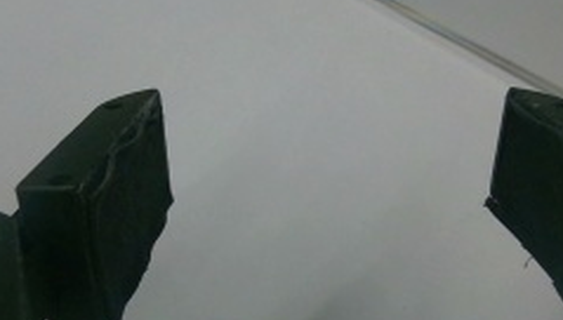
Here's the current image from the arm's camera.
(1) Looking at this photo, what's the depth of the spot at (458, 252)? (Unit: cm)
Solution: Around 14.8 cm
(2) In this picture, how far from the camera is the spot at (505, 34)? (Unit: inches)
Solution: Around 8.3 in
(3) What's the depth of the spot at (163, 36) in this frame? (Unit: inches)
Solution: Around 8.5 in
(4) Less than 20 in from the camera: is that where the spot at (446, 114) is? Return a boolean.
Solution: True
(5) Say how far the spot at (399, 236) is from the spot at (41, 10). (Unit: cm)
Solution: Around 18.7 cm
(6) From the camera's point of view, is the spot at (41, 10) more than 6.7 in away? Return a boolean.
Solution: True
